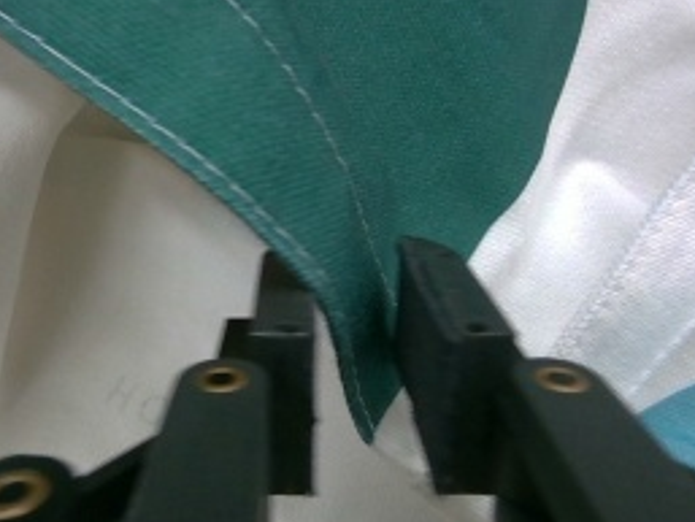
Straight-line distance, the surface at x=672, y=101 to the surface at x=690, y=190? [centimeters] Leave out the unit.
5.2
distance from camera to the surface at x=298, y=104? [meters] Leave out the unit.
0.082
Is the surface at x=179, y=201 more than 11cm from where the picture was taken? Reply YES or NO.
YES
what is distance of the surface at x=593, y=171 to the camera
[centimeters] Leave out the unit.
16.3
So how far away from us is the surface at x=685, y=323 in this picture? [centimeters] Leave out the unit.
11.7
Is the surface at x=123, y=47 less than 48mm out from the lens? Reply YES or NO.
NO
